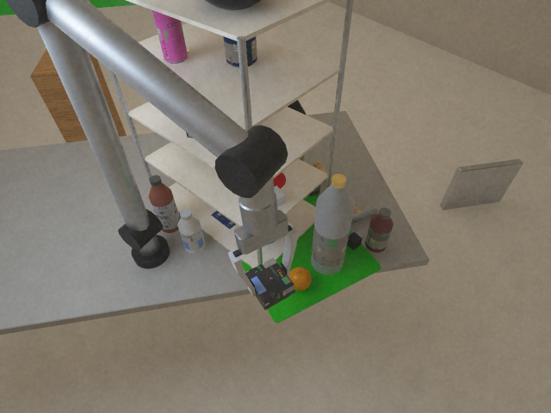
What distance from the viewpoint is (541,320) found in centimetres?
162.6

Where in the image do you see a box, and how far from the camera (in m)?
(270, 283), 0.724 m

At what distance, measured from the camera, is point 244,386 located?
4.787 ft

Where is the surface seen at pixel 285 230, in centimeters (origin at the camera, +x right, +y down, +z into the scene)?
(1.8, 4.2, 64.6)

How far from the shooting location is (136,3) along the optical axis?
0.646 metres

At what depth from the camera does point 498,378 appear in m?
1.463

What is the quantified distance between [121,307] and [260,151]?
652 millimetres

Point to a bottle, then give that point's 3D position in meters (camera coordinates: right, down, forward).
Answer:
(331,226), at (0.129, 0.046, 0.830)

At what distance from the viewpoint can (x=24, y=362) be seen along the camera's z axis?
1541 mm

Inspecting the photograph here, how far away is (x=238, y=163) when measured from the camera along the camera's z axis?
1.619 ft

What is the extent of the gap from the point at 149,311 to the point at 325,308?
82.1 centimetres

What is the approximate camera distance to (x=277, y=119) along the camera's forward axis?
92.7cm

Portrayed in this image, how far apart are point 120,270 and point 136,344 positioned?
74.5 cm

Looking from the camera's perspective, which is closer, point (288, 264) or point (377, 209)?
point (288, 264)

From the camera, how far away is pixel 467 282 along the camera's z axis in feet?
5.787

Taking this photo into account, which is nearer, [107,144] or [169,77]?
[169,77]

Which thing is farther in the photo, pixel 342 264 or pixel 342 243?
pixel 342 264

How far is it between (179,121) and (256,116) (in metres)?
0.180

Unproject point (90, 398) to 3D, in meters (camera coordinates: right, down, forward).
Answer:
(-0.732, 0.763, 1.439)
